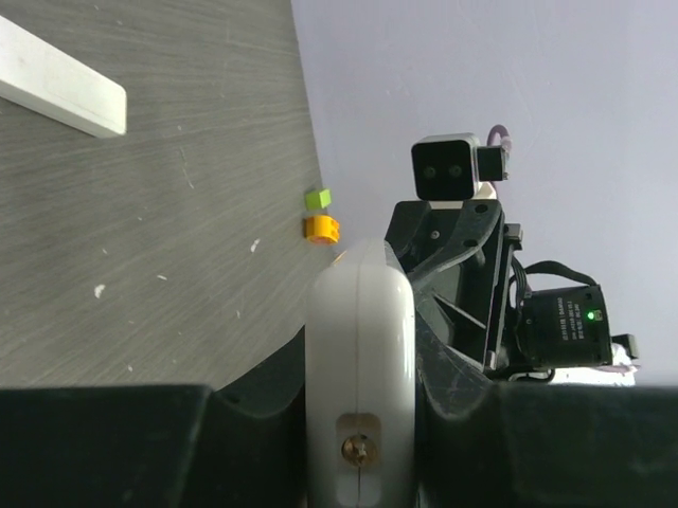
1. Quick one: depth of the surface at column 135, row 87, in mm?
370 millimetres
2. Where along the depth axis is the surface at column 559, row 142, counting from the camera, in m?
0.711 metres
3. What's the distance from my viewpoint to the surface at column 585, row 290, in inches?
11.6 inches
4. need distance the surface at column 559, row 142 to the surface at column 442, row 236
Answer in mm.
549 millimetres
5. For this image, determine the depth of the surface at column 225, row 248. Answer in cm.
48.1 centimetres
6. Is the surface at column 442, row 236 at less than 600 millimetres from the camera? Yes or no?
Yes
